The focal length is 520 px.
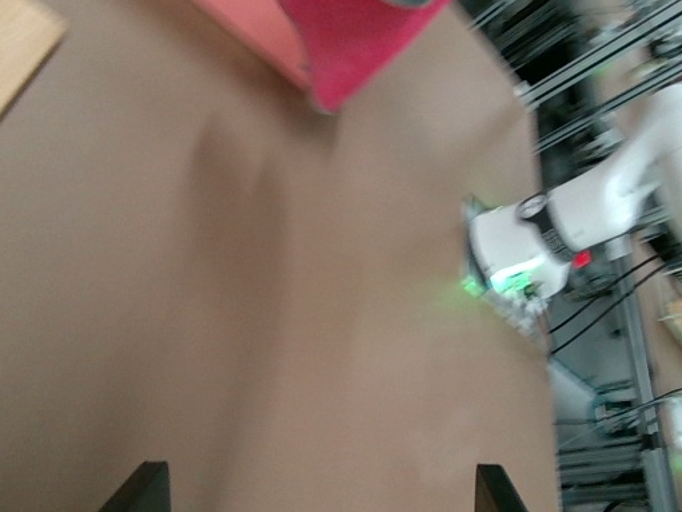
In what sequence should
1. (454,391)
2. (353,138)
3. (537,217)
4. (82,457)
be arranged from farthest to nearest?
(537,217)
(353,138)
(454,391)
(82,457)

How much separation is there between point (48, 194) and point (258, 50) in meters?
0.352

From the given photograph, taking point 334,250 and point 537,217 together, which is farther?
point 537,217

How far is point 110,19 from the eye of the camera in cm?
53.4

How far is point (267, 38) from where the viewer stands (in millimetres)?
660

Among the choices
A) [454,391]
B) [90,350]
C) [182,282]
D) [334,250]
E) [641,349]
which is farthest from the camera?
[641,349]

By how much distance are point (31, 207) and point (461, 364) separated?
567 mm

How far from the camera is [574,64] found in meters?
1.378

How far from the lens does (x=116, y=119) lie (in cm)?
49.7

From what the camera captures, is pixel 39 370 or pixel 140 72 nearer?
pixel 39 370

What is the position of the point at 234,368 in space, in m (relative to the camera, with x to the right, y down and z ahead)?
(-0.100, 0.106, 0.485)

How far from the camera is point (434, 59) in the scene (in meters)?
1.073

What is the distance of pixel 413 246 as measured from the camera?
0.766 m

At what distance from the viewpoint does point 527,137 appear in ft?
4.302

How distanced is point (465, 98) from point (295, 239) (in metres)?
0.686

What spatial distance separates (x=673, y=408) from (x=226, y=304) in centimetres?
131.2

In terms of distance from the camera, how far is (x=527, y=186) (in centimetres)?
118.7

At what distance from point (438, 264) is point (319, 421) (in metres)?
0.354

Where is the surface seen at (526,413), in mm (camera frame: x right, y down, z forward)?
(303, 257, 821)

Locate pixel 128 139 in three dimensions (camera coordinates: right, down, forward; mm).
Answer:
(-200, -109, 497)

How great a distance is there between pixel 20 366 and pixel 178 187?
21.6cm

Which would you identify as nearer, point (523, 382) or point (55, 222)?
point (55, 222)

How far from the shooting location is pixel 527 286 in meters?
0.875
